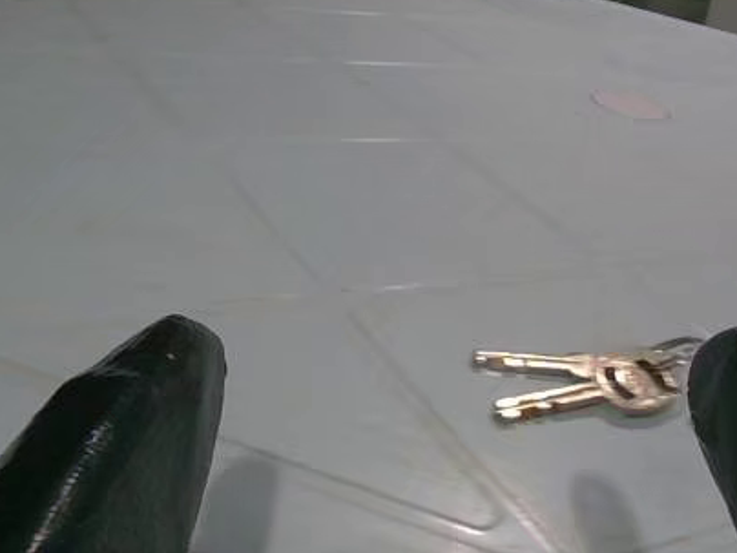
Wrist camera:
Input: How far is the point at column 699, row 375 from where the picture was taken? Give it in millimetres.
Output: 101 millimetres
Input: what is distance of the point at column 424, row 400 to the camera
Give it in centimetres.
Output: 18.2 centimetres
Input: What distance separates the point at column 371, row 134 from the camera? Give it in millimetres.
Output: 330 millimetres
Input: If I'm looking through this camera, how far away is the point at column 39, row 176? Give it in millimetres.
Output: 250 millimetres
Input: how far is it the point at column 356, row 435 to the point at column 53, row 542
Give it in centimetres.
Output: 11.3 centimetres
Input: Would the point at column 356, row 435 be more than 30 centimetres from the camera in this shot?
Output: no
